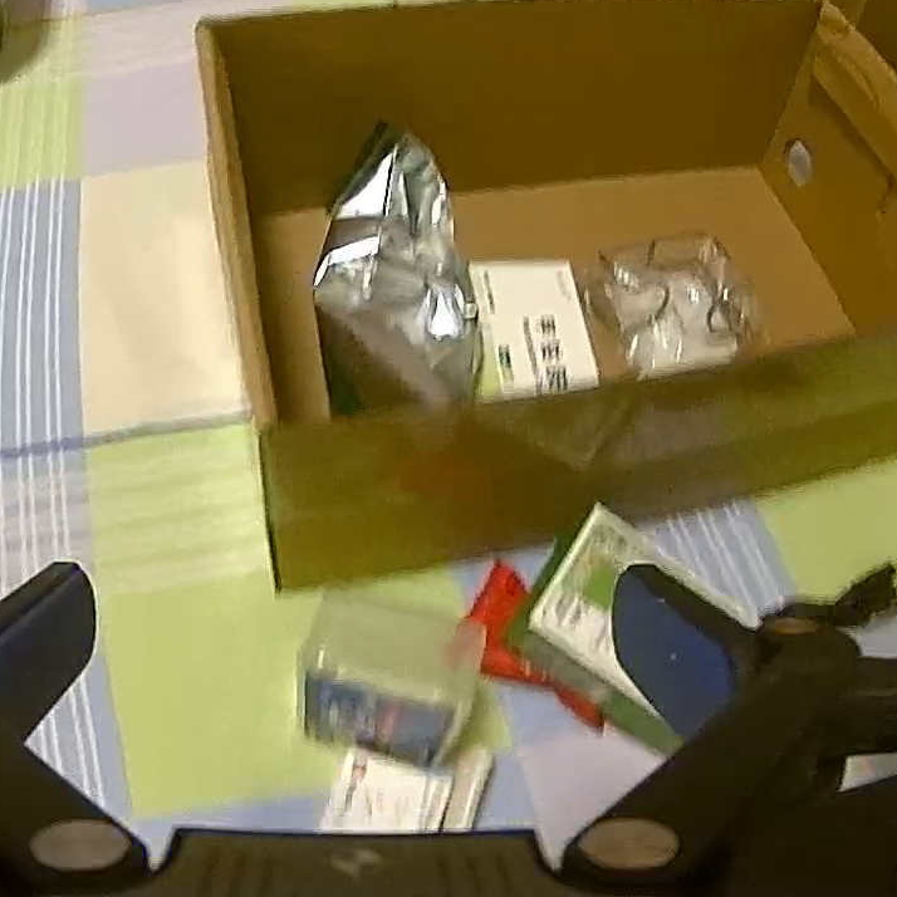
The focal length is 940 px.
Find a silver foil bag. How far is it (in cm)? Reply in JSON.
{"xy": [397, 313], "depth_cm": 36.9}
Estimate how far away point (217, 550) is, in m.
0.359
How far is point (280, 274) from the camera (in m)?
0.443
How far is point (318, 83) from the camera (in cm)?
42.1
